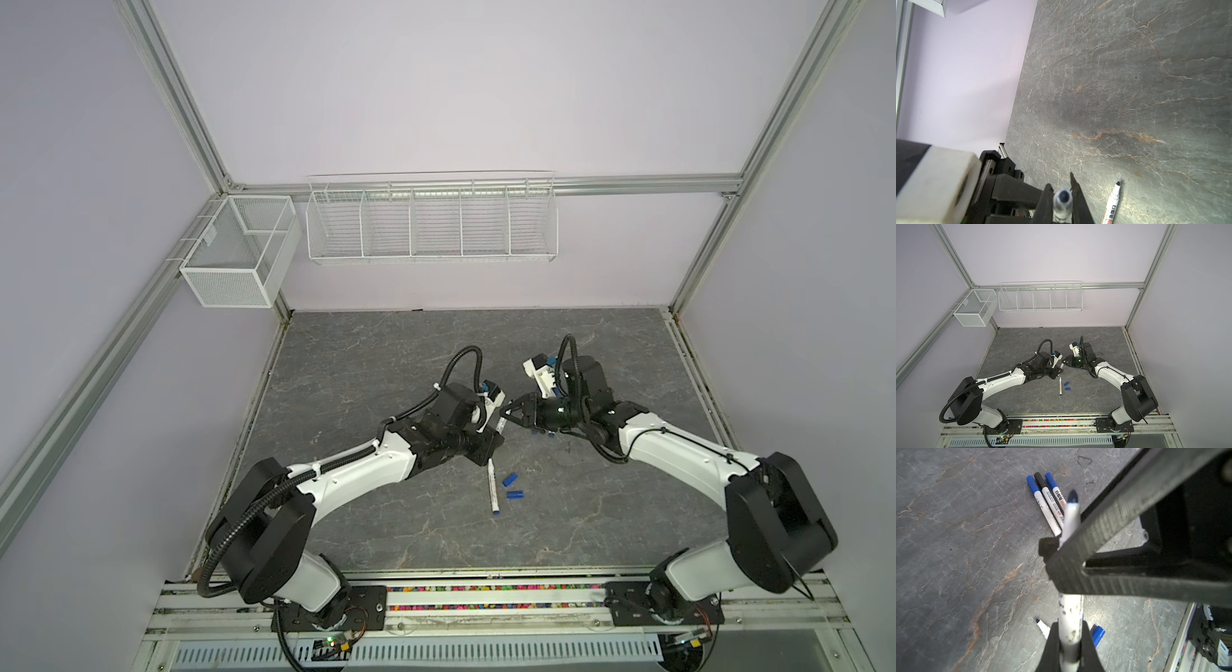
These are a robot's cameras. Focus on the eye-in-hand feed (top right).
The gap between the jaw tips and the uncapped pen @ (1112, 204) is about 150 millimeters.
